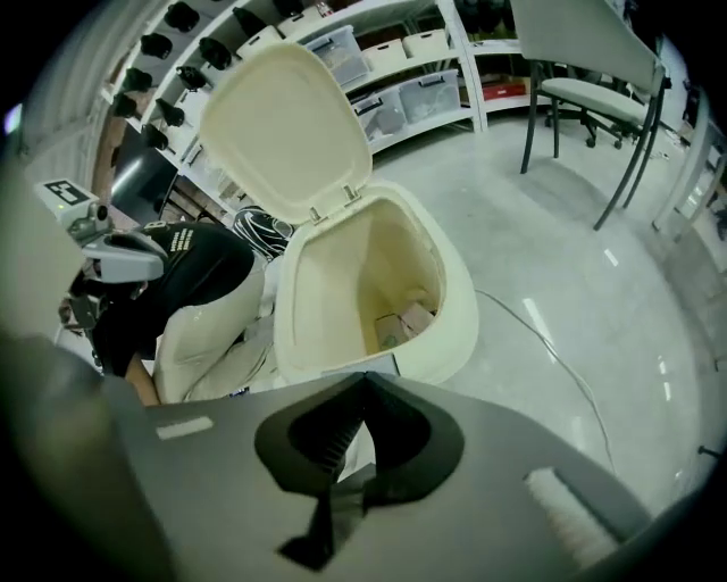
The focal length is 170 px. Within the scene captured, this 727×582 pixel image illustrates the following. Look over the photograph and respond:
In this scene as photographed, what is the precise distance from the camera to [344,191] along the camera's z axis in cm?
25.2

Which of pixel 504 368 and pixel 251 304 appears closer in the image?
pixel 504 368

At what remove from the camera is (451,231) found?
2.016ft

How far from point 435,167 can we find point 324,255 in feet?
3.193

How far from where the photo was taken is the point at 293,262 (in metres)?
0.256

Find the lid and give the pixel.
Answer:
[289, 125]

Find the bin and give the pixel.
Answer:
(456,313)

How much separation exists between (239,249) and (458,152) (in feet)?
4.123

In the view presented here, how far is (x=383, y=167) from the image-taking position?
1093mm

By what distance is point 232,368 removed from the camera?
17.96 inches

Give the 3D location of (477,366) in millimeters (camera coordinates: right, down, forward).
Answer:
(298, 206, 391)

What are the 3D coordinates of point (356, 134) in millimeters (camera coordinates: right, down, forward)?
(-15, -226, 200)

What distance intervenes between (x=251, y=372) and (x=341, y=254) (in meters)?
0.544

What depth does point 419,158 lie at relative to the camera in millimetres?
956

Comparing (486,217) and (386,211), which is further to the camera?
(486,217)

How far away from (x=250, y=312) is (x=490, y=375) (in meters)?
0.755

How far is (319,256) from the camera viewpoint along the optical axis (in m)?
0.294

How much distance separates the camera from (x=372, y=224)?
0.279 meters

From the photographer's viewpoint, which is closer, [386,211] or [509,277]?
[386,211]
